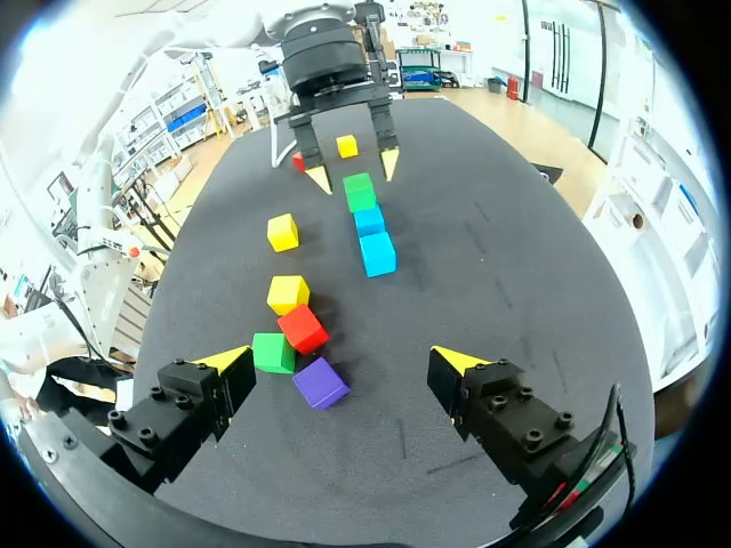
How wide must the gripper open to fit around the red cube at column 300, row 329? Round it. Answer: 3 cm
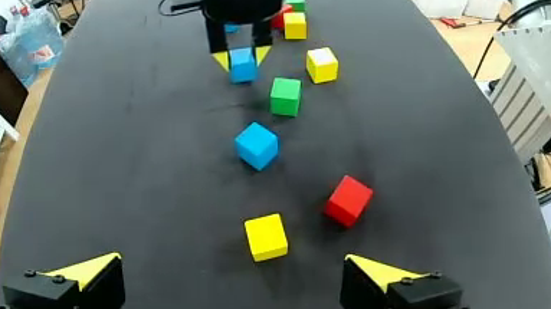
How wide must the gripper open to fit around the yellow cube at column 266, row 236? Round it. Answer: 3 cm
